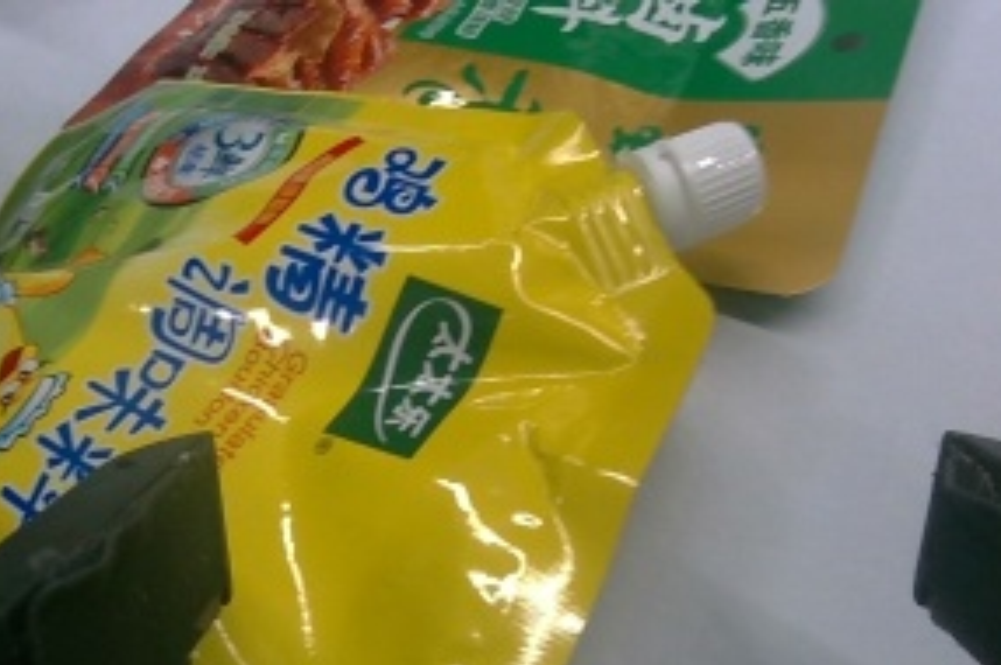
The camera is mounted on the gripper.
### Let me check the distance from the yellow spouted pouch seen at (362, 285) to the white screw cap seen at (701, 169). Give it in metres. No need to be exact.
Approx. 0.07 m

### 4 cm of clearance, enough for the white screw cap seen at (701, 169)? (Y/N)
Y

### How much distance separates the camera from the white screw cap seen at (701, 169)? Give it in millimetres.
Approx. 146 mm

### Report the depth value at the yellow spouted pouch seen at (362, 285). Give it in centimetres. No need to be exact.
Approx. 14 cm

